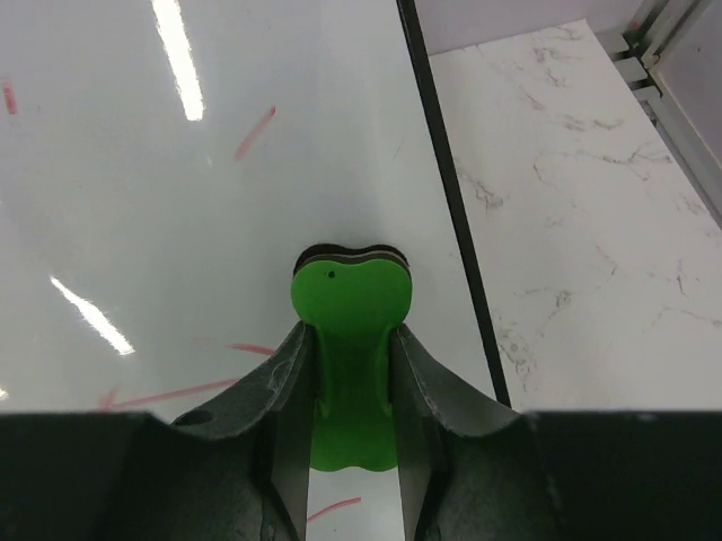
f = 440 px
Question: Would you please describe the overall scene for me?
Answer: A gripper with dark fingers is closed around, or positioned at, a bone-shaped object above a glossy white board with a few marks and light reflections on it. The board has a dark edge, and beyond it is a pale surface with a marble pattern.

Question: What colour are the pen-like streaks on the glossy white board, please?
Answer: Red or pinkish-red

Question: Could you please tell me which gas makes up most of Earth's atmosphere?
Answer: Nitrogen

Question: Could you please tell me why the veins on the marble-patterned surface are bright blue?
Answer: The veins on the marble-patterned surface are actually greyish, not bright blue.

Question: Now find how far the surface at x=405, y=230 is from the green eraser seen at x=350, y=291. [cm]
Answer: 4.0cm

